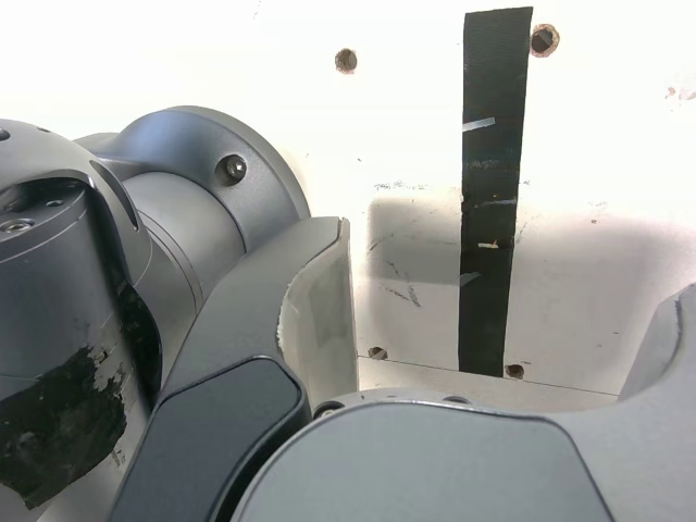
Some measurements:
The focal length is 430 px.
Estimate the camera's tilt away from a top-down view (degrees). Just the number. 35
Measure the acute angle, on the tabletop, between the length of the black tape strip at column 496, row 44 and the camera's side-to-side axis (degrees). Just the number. 83
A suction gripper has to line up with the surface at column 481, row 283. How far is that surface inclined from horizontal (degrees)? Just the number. 1
